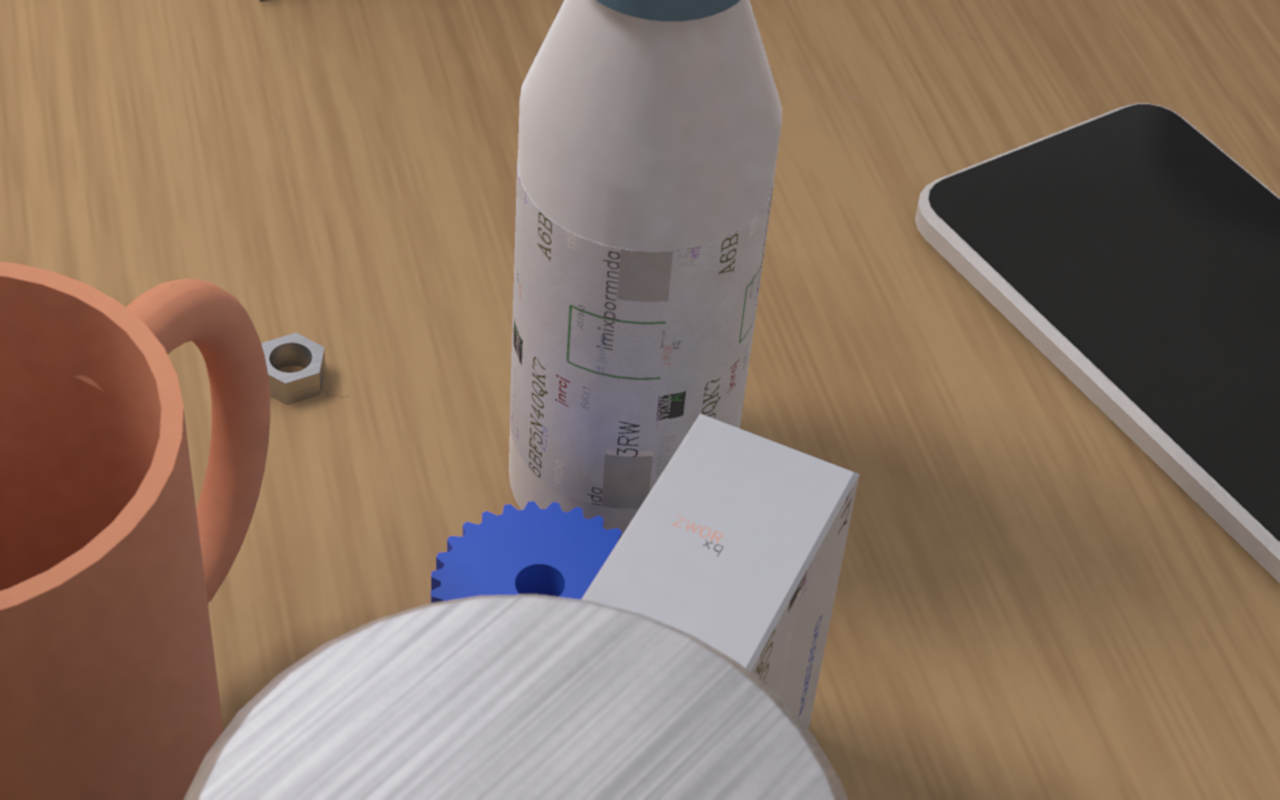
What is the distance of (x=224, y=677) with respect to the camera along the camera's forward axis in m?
0.408

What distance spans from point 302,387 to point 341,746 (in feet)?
0.802

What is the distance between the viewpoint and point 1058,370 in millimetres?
478

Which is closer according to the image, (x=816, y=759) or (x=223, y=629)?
(x=816, y=759)

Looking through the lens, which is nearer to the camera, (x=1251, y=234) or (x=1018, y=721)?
(x=1018, y=721)

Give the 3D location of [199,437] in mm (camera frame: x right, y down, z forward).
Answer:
(-89, 8, 449)

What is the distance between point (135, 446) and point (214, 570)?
5.7 centimetres

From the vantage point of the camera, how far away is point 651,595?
13.24 inches

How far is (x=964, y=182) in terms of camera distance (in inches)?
19.95

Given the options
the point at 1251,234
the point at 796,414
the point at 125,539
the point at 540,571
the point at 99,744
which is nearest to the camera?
the point at 125,539

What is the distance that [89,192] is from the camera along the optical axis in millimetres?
498

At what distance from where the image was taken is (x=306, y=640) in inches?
16.34

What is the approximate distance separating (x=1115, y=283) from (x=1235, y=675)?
0.331 feet

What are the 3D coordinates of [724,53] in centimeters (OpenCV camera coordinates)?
(1.4, -5.6, 35.9)

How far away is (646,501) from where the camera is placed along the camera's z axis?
1.148ft

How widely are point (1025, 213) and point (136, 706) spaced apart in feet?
0.851

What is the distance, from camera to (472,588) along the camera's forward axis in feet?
1.299
